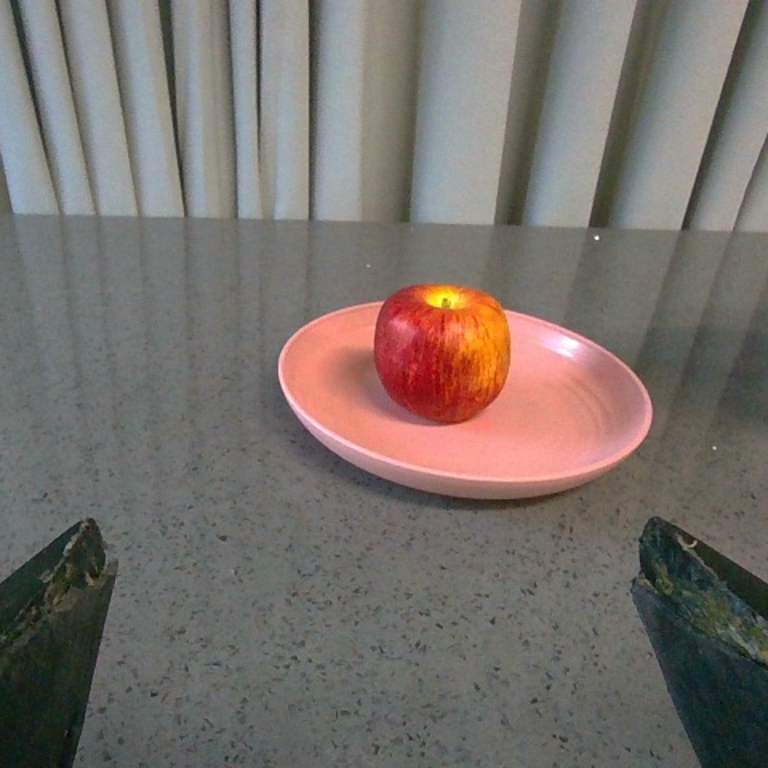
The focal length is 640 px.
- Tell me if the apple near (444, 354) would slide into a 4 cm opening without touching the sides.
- No.
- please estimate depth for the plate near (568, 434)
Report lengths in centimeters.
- About 33.2 cm.
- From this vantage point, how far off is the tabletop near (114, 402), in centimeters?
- About 36.4 cm.
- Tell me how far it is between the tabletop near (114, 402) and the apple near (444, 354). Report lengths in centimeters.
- About 18.6 cm.
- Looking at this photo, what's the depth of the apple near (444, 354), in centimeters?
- About 30.9 cm.
